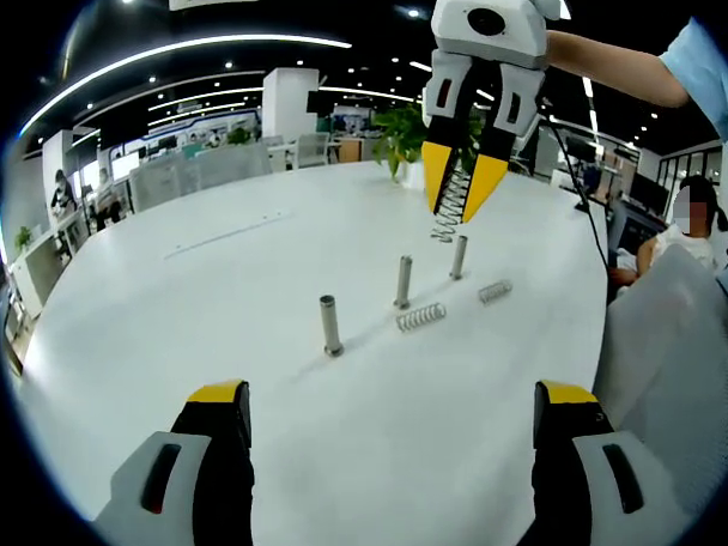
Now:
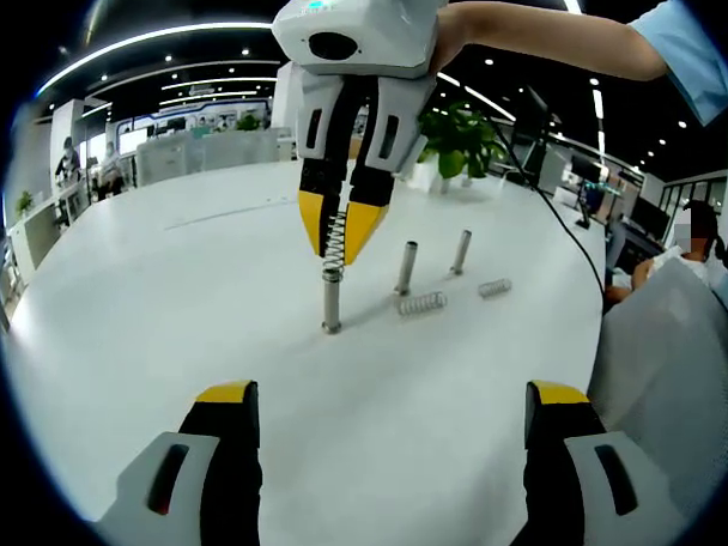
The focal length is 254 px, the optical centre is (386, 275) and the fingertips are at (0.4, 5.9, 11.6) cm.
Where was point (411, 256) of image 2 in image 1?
[406, 270]
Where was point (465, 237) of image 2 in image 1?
[461, 242]
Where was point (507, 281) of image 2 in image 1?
[507, 282]
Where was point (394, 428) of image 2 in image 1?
[400, 442]
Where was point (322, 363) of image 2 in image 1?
[327, 386]
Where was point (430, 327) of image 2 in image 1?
[431, 339]
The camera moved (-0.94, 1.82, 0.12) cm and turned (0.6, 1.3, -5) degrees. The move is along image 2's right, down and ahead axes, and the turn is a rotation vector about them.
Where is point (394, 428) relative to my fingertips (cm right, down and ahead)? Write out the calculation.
Match in image 1: (400, 442)
Lens distortion: too large to triangulate
Estimated depth ~ 14.1 cm
Right of the camera ~ 0.5 cm
Down from the camera ~ 9.7 cm
From the fingertips = (right, down, depth) - fingertips = (0.5, 9.7, 14.1) - (0.4, 5.9, 11.6) = (0.1, 3.8, 2.5) cm
Between the fingers? no
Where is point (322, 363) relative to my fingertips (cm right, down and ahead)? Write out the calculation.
Match in image 1: (327, 386)
Lens distortion: too large to triangulate
Estimated depth ~ 17.8 cm
Right of the camera ~ -4.8 cm
Down from the camera ~ 6.6 cm
From the fingertips = (right, down, depth) - fingertips = (-4.8, 6.6, 17.8) - (0.4, 5.9, 11.6) = (-5.2, 0.7, 6.2) cm
Between the fingers? no
